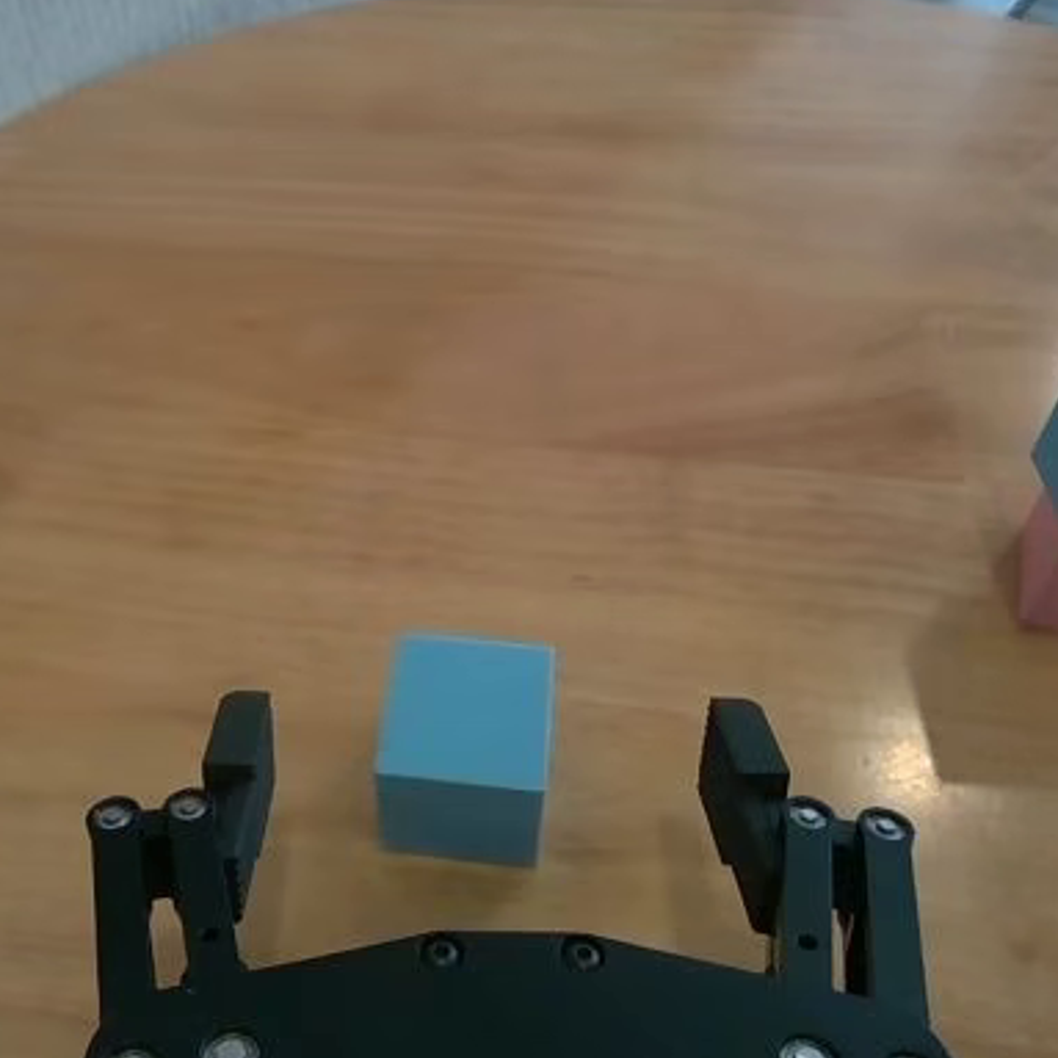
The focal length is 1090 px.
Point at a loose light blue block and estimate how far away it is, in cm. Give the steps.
Location: (468, 747)
Edges: (450, 856), (479, 640)
Apparent size = √((479 − 450)² + (856 − 640)²) = 218 px
True size ≈ 4.0 cm
Depth = focal length × true size / apparent size = 1090 × 4.0 / 218 = 20.0 cm
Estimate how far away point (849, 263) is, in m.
0.34
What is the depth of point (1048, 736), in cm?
22.1
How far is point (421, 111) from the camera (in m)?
0.41
